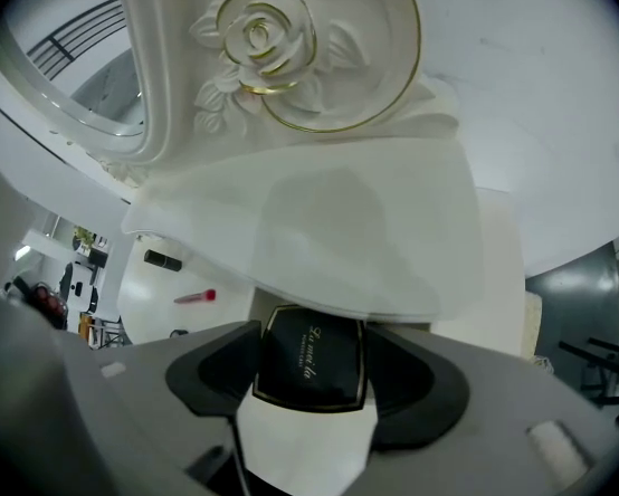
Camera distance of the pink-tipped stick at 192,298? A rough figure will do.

26 cm

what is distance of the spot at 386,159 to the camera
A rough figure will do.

12 cm

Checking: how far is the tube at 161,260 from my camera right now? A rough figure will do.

27 cm

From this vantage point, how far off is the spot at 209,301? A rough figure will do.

25 cm

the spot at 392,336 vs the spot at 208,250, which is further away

The spot at 208,250

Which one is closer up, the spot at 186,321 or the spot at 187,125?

The spot at 187,125

